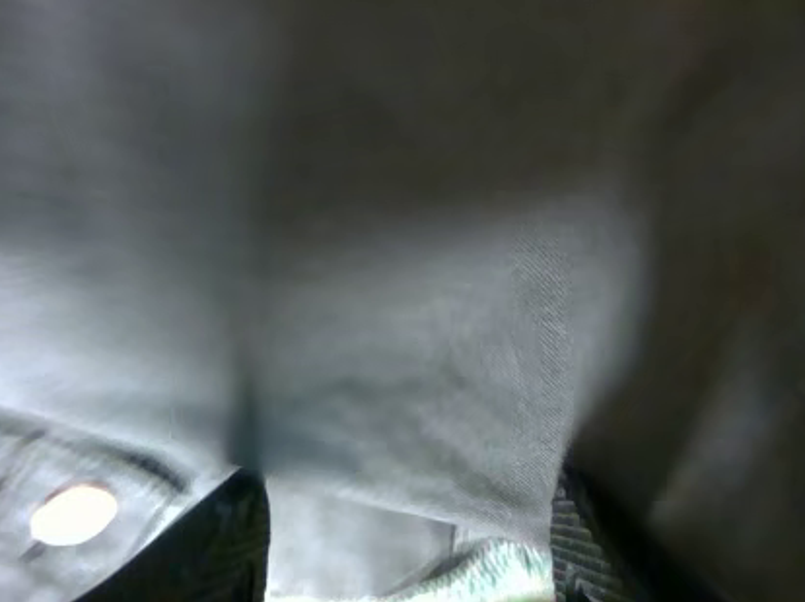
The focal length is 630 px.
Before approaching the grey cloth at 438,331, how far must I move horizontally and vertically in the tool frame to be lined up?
right: 0.4 cm, up: 2.3 cm

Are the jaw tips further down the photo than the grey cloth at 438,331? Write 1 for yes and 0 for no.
1

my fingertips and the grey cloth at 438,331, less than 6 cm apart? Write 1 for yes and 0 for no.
1

